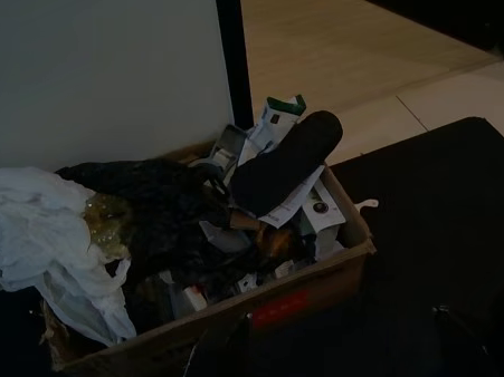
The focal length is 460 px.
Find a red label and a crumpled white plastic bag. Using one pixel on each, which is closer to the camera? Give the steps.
Red label: at (283, 307), depth ~ 66.8 cm
Crumpled white plastic bag: at (43, 242), depth ~ 54.5 cm
Comparison: 54.5 < 66.8
Closer to the camera: crumpled white plastic bag
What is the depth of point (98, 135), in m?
0.634
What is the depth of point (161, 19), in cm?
54.8
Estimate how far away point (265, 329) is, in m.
0.708
